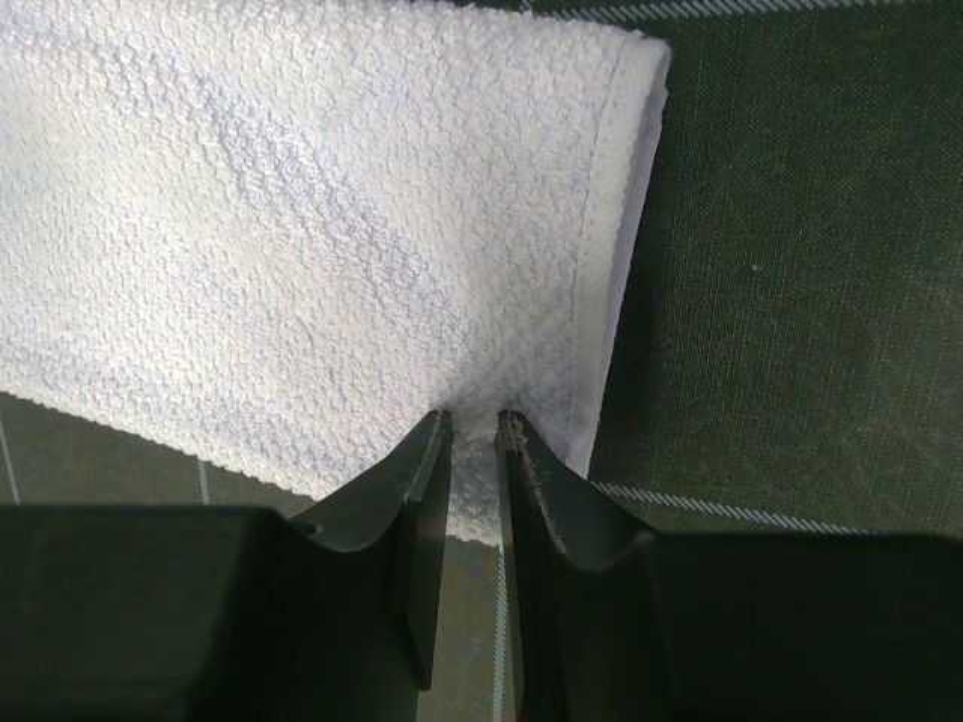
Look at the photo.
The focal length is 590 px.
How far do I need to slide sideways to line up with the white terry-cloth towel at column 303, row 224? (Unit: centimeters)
left 4.1
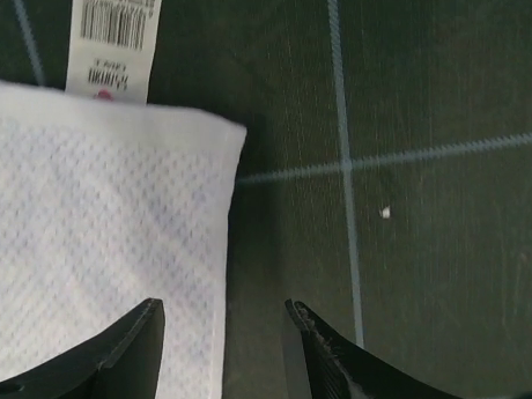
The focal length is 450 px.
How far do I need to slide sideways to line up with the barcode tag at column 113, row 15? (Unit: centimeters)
left 3.7
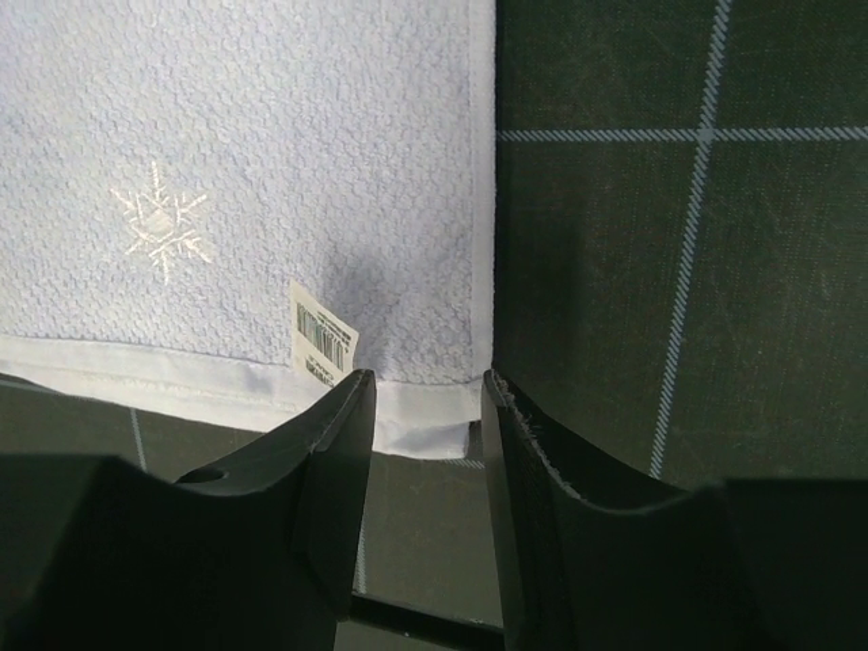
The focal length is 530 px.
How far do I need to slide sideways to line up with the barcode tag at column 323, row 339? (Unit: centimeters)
left 3.2
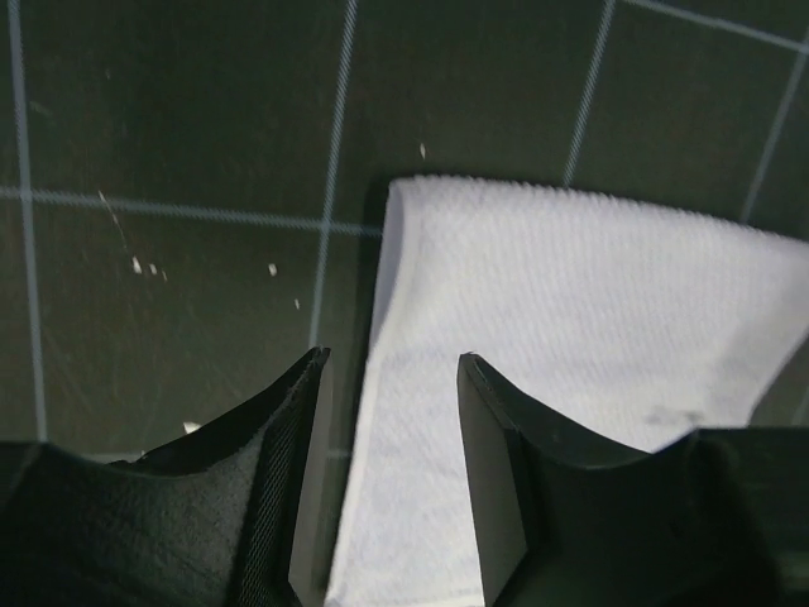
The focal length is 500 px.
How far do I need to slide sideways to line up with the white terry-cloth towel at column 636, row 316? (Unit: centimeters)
right 12.3
